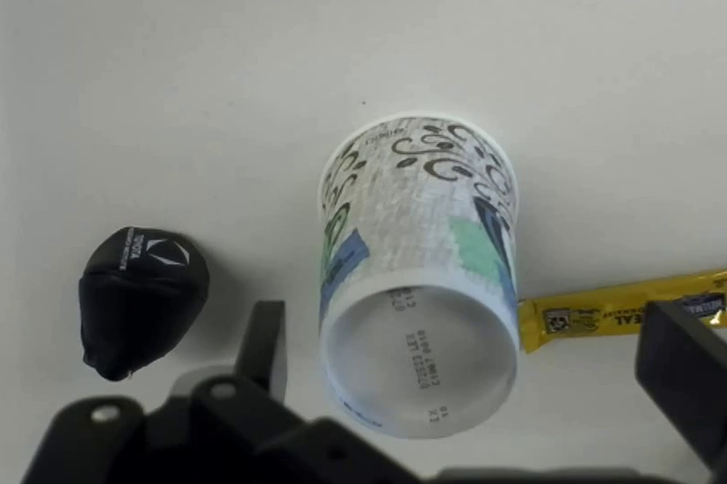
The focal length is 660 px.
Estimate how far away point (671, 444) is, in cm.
35.2
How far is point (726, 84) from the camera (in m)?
0.26
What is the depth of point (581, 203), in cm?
29.0
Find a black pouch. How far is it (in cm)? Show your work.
Position in the image: (143, 298)
Edges: (90, 366), (180, 234)
Size in the image = sqrt((180 - 90)^2 + (366 - 234)^2) = 160 px
Real size ≈ 6.9 cm
Distance = focal length * real size / size in the image = 660 * 6.9 / 160 = 28.5 cm
